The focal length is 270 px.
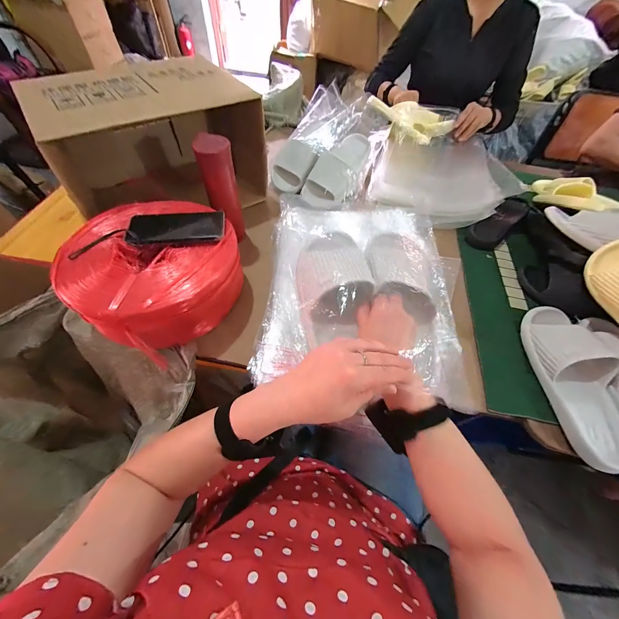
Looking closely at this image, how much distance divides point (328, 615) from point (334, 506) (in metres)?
0.168

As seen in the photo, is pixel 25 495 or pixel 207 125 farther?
pixel 207 125

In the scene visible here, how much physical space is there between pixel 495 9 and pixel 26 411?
5.543ft

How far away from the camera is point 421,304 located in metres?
0.414

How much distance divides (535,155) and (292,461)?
1.918 meters

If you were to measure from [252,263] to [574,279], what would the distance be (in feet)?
2.320

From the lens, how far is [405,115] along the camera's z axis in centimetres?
85.5

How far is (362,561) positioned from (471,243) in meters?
0.747

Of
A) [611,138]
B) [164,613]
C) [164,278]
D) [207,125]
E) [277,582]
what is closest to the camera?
[164,613]

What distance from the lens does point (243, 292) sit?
22.74 inches

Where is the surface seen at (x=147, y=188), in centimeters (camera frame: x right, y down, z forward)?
(-50.3, -37.4, 84.0)

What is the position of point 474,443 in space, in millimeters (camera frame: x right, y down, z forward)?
(710, 574, 1166)

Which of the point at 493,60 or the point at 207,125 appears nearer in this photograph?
the point at 207,125

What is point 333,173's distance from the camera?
74.8 cm

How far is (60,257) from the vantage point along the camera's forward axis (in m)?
0.439

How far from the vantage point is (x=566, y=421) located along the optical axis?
1.494ft

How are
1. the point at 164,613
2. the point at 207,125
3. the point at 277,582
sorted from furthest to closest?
the point at 207,125 → the point at 277,582 → the point at 164,613

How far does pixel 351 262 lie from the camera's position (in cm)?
41.5

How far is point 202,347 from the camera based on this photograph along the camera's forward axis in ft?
1.670

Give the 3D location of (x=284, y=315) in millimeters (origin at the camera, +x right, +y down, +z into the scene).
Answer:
(-46, 11, 500)

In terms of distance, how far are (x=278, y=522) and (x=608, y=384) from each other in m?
0.606

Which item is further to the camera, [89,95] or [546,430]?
[89,95]

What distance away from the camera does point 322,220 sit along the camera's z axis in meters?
0.662
